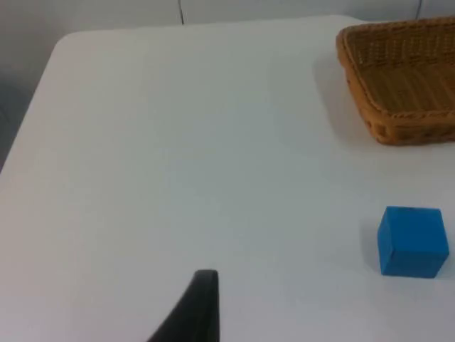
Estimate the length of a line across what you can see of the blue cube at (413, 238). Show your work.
Physical size ≈ 6.6 cm
Opposite edges: (411, 276), (415, 207)
Size in the image = sqrt((415 - 411)^2 + (276 - 207)^2) = 69 px
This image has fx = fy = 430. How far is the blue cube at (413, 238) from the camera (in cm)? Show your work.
Depth = focal length * physical size / size in the image = 430 * 6.6 / 69 = 41.1 cm
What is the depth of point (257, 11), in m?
0.73
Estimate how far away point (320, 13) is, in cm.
73.1
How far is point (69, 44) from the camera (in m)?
0.72
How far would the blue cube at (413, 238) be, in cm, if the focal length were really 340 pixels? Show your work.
Depth = focal length * physical size / size in the image = 340 * 6.6 / 69 = 32.5 cm
